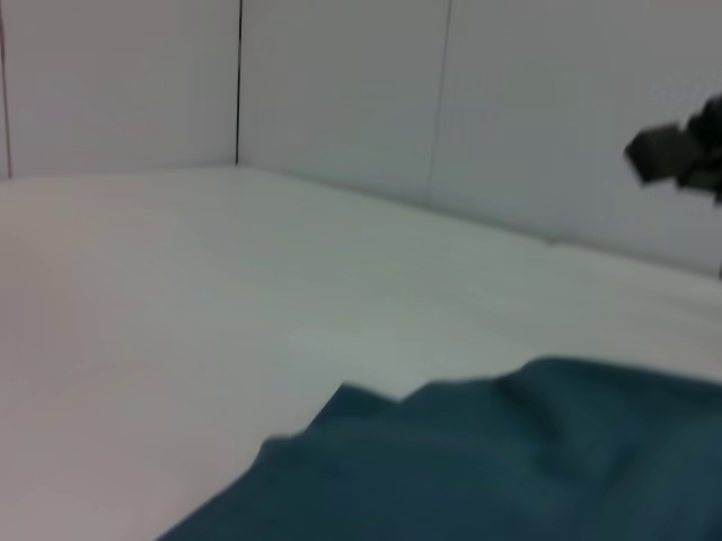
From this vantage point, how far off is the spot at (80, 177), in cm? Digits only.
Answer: 95.6
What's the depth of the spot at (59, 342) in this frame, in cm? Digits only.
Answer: 44.8
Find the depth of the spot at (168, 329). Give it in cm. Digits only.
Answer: 48.2
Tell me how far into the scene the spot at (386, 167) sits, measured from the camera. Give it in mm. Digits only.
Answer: 1019
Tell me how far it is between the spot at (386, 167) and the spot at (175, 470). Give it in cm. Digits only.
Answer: 75.3
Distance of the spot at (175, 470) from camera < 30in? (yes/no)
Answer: Yes
